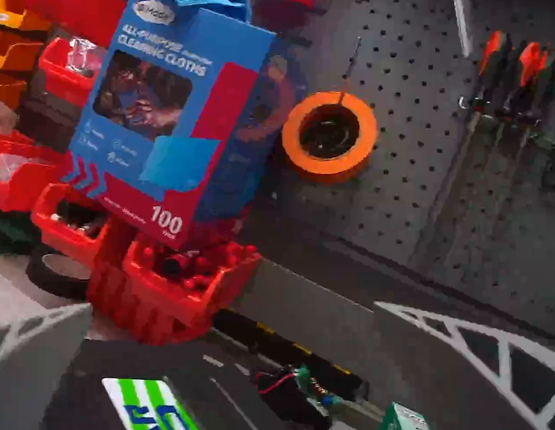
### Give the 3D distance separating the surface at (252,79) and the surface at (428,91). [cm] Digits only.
27.2

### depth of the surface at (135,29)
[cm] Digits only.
43.0

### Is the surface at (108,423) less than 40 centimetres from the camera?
yes

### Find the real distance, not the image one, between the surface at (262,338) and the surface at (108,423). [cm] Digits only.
47.0

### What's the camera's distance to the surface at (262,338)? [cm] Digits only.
65.7

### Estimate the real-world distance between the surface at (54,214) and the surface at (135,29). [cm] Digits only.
23.5

